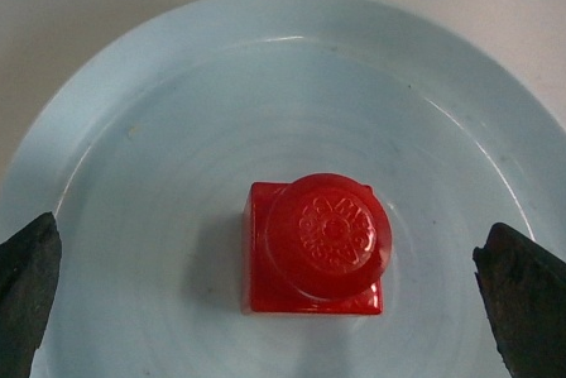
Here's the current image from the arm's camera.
Distance the end effector must still advance to come level with the pale blue plate at pixel 129,133? Roughly is fine. Say it as you would aloud. Answer: Seven centimetres.
What lateral correction lines the TCP up with the pale blue plate at pixel 129,133? Roughly is fine. Say it as you would aloud. Answer: Left: four centimetres.
What side-to-side motion aligns the claw with the red block at pixel 317,244? Roughly is fine. Say it as you would aloud. Answer: Right: one centimetre.
How far does the red block at pixel 317,244 lie from the point of view of this shot? Roughly is fine. Say it as you would aloud. Answer: Eleven centimetres.
